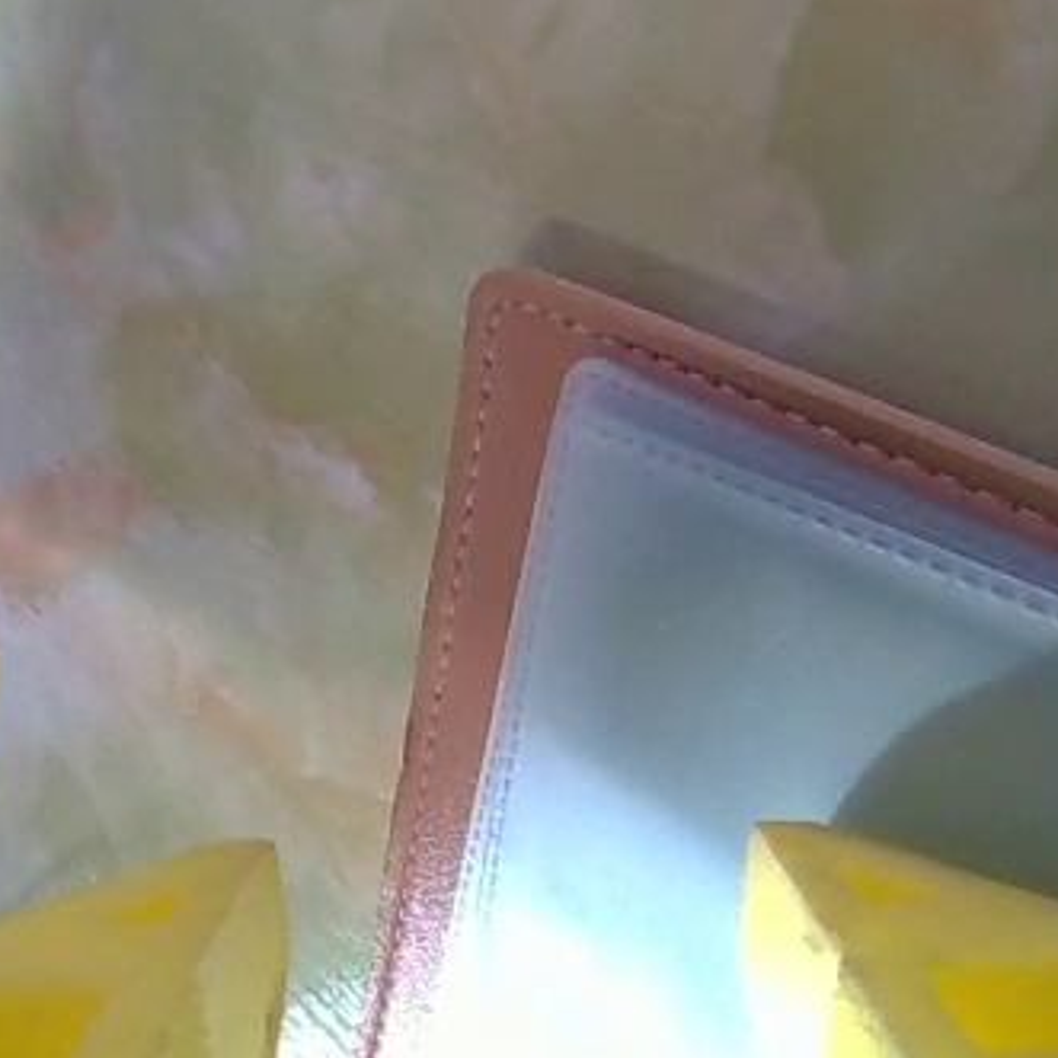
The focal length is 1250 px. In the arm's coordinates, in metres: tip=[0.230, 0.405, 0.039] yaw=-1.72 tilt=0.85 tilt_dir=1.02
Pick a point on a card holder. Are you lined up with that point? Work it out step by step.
Card holder: at (739, 592)
Spot straight below the gripper: (664, 809)
Offset right in the picture ≈ 0.008 m
Offset up in the picture ≈ 0.020 m
Picture right, in the arm's axes = (cos(yaw), sin(yaw)) = (cos(-1.72), sin(-1.72)) = (-0.149, -0.989)
Picture up, in the arm's axes = (-sin(yaw), cos(yaw)) = (0.989, -0.149)
Move = offset right × picture right + offset up × picture up = 0.008 × (-0.149, -0.989) + 0.020 × (0.989, -0.149) = (0.019, -0.011) m
New position = tip + move = (0.230, 0.405) + (0.019, -0.011) = (0.249, 0.394) m
Length of the move = √(0.019² + (-0.011)²) = 0.022 m
Lined up (within 0.02 m)? 0.022 ≥ 0.02, so no
